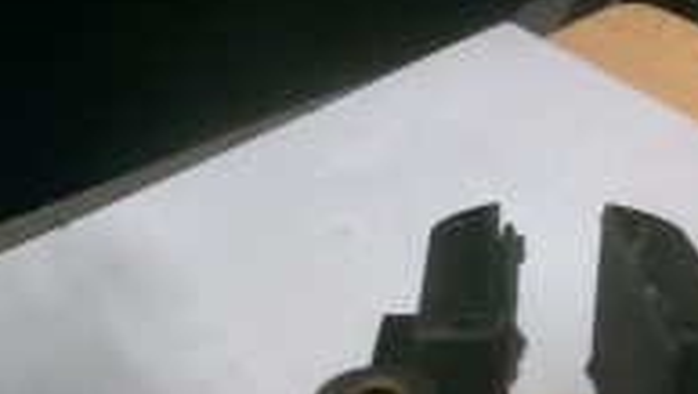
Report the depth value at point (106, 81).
~120.1 centimetres.
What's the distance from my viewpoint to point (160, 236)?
~34.6 centimetres.
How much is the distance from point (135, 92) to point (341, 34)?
~33.7 centimetres.
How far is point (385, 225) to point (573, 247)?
~7.7 centimetres.
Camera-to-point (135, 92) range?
~123.0 centimetres.
